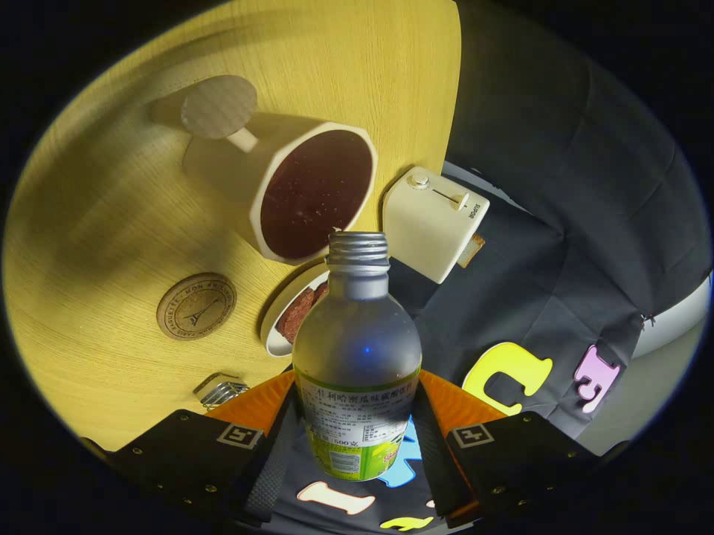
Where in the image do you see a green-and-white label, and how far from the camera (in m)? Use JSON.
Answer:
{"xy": [358, 421], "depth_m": 0.089}

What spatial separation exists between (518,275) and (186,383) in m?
0.90

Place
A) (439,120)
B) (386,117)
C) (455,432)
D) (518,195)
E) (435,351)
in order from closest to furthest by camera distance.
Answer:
1. (455,432)
2. (386,117)
3. (439,120)
4. (435,351)
5. (518,195)

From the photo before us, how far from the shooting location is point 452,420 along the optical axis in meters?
0.08

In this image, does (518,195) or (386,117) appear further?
(518,195)

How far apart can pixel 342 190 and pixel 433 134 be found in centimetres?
38.7

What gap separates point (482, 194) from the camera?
2.743ft

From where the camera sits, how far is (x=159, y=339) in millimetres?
160

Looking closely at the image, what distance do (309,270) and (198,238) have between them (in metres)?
0.16

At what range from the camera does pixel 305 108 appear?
0.537 feet

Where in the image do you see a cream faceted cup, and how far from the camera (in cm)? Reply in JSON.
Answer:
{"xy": [309, 195], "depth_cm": 15.4}

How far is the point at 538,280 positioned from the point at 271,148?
2.929 ft

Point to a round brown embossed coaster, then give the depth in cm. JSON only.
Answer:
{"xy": [196, 305], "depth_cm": 18.4}

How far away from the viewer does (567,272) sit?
672 mm

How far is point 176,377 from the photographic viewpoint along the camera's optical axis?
19.3 cm

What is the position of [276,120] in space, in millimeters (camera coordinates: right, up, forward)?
(-36, 76, 85)

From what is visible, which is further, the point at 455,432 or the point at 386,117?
the point at 386,117

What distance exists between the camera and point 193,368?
214mm

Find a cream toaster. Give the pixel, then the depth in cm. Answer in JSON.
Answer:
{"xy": [434, 224], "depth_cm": 36.1}

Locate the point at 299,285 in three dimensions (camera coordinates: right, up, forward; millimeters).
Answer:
(-69, -25, 284)

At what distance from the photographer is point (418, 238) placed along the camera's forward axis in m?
0.41
